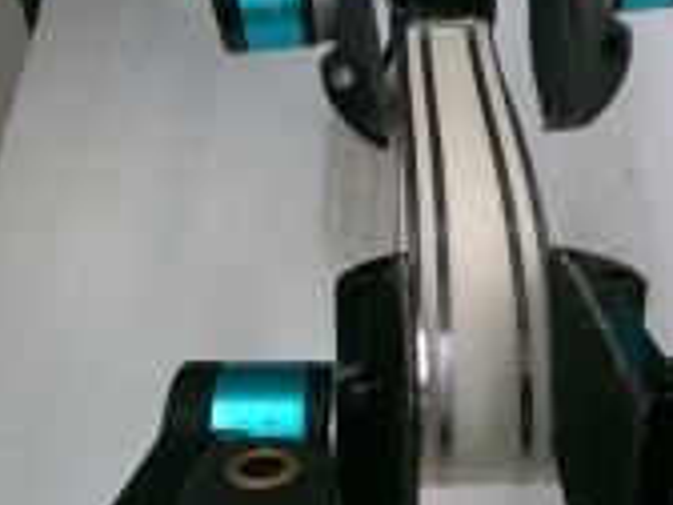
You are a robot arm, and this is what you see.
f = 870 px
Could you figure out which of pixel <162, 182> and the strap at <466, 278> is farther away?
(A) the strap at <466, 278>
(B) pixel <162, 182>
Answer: B
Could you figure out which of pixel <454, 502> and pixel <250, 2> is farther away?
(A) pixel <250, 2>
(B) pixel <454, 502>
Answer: B
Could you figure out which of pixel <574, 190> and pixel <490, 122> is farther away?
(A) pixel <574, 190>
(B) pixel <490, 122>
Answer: A
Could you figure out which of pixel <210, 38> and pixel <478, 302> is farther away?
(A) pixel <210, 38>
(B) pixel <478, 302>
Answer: A
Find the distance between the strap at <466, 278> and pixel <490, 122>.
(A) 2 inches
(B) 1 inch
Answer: B
